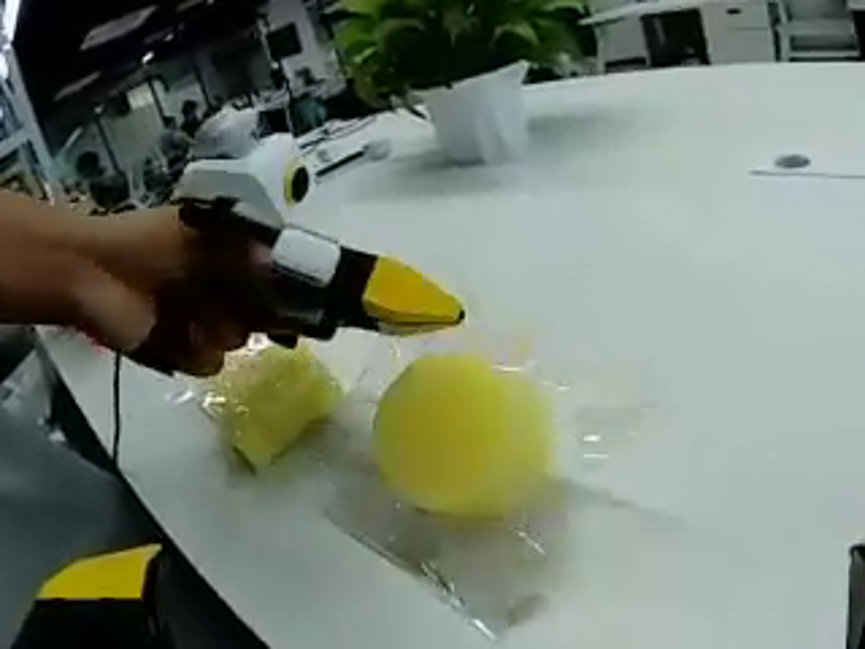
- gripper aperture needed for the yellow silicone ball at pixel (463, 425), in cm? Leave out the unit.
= 8.7
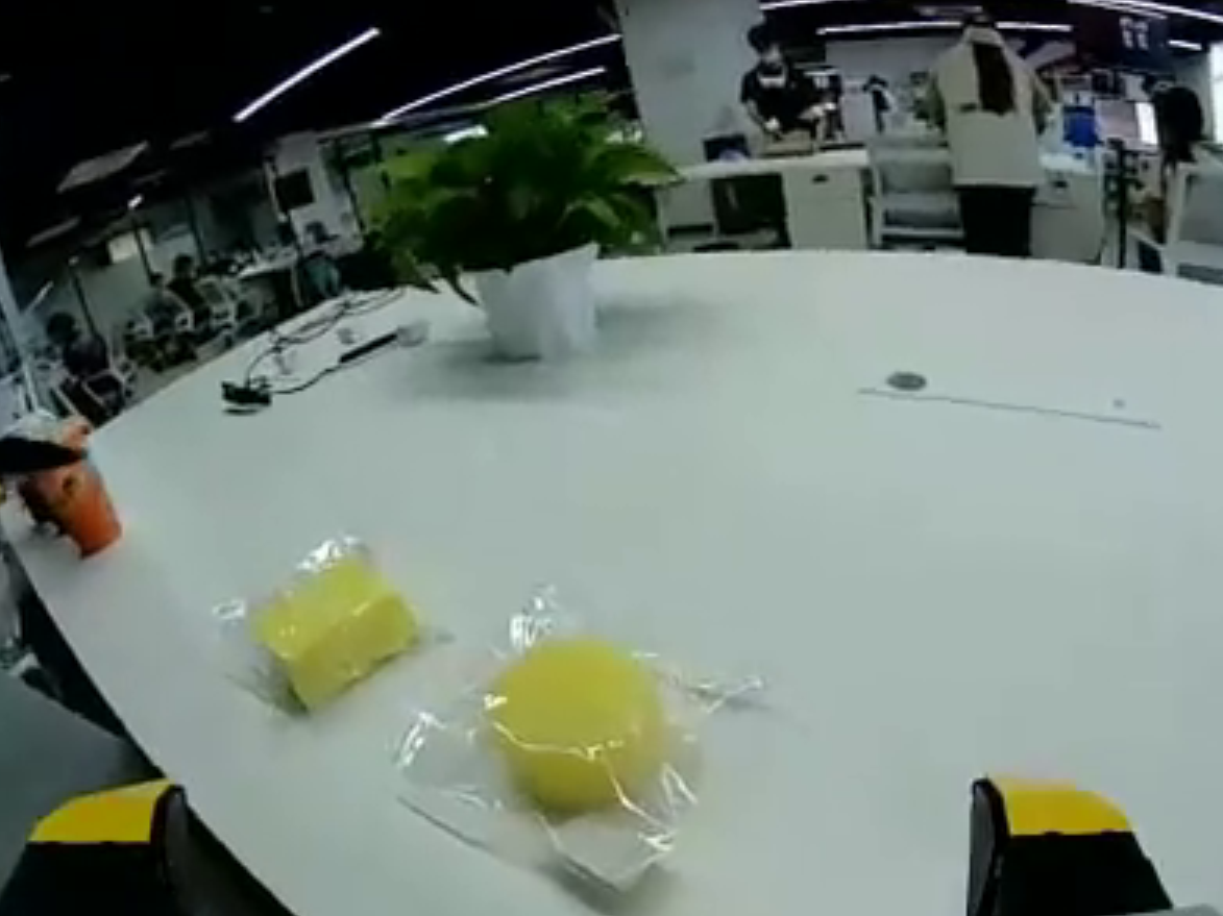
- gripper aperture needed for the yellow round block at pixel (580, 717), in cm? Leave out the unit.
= 7.6
